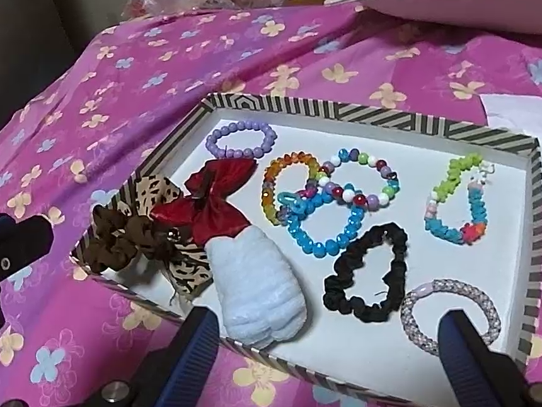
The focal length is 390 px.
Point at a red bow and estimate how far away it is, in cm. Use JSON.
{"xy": [207, 212], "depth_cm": 28.8}
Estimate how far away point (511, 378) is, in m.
0.080
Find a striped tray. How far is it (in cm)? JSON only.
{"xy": [190, 133], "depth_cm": 37.6}
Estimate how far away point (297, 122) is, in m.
0.374
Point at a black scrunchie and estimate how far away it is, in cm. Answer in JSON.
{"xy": [350, 259], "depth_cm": 25.9}
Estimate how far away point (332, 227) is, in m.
0.294
